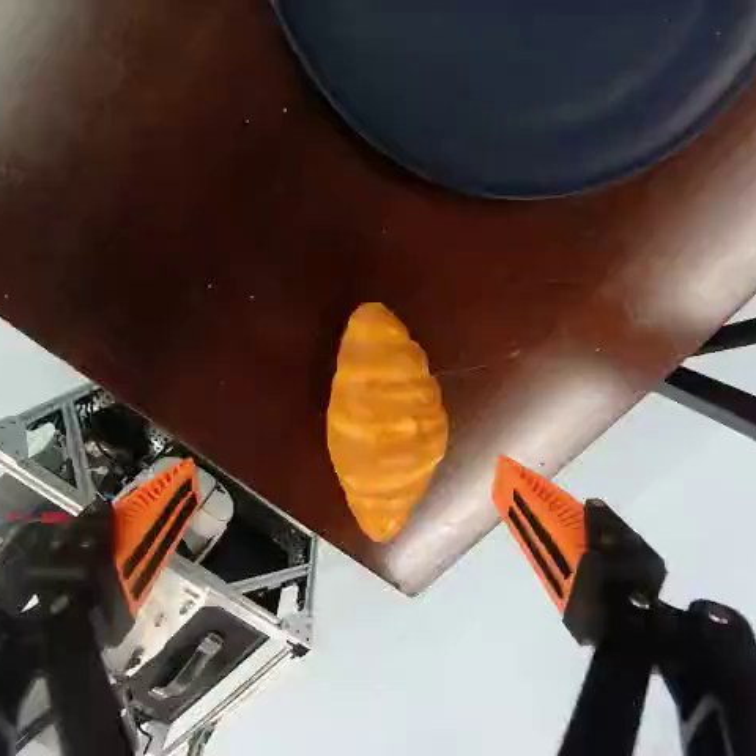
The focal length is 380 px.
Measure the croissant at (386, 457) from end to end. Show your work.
Real size ≈ 14.0 cm
Edge pixels: (386, 307), (386, 539)
Size in pixels = 539 - 307 = 232 px
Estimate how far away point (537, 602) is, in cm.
122.7
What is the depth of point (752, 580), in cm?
122.4
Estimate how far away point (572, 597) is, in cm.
11.7
